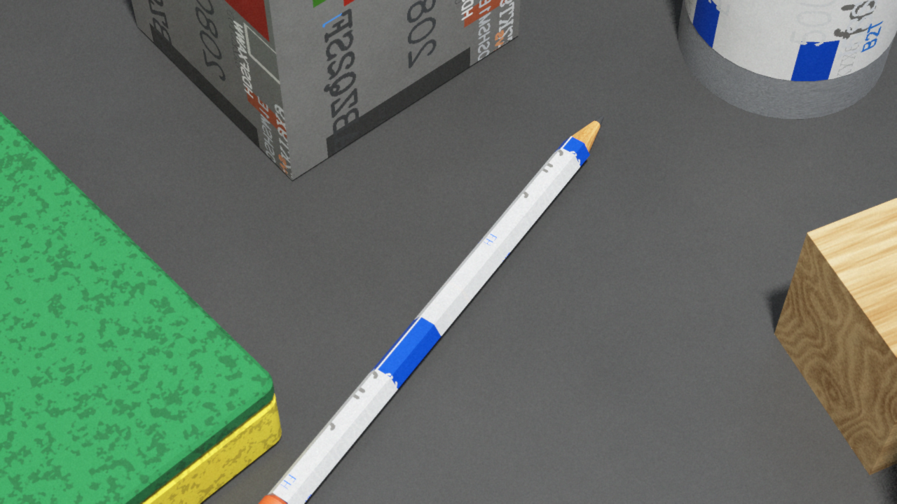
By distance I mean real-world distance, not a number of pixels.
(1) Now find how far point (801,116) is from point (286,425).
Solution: 15.8 cm
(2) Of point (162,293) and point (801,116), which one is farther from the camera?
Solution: point (801,116)
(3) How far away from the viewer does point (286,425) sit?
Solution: 35.5 cm
